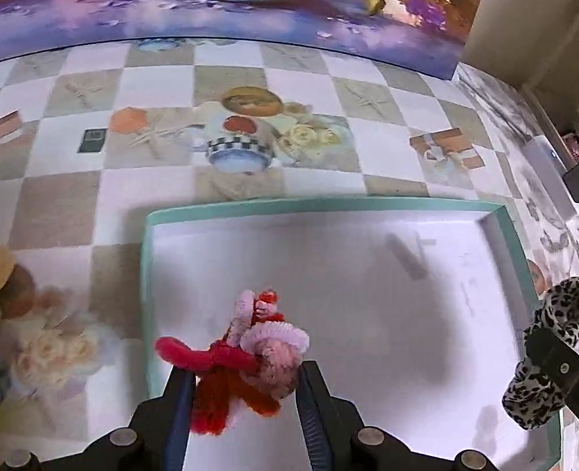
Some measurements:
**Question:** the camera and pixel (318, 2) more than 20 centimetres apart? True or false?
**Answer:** True

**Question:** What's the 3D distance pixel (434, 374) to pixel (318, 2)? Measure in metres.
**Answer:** 0.36 metres

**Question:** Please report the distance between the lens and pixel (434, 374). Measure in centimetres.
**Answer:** 22 centimetres

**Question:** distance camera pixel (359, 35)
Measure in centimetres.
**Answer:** 34 centimetres

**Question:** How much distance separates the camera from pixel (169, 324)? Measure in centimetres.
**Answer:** 19 centimetres

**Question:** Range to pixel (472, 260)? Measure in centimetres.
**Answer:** 27 centimetres

